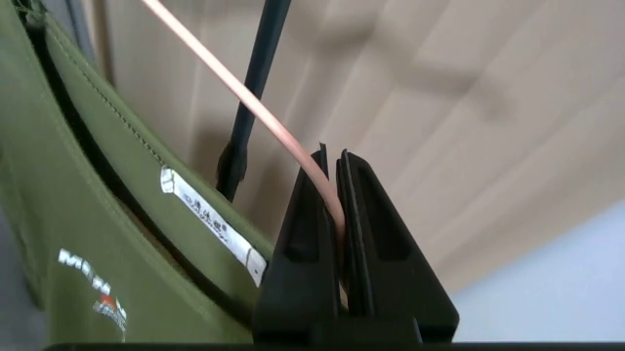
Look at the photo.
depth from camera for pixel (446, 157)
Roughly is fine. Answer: About 61 centimeters.
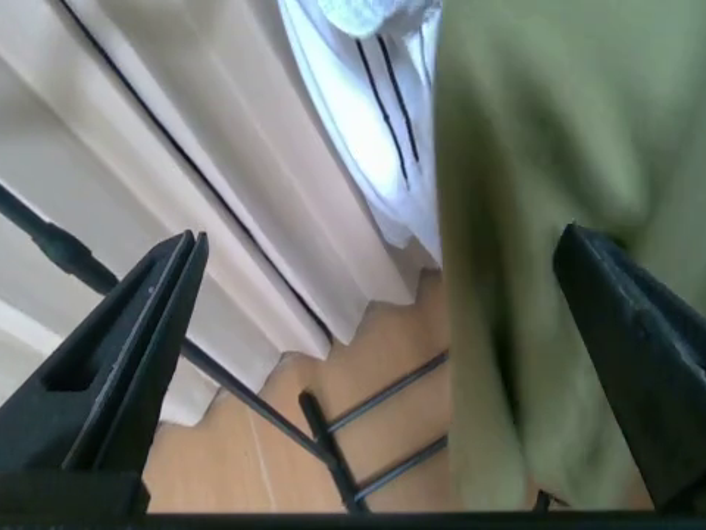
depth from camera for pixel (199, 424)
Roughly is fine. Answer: About 126 centimeters.
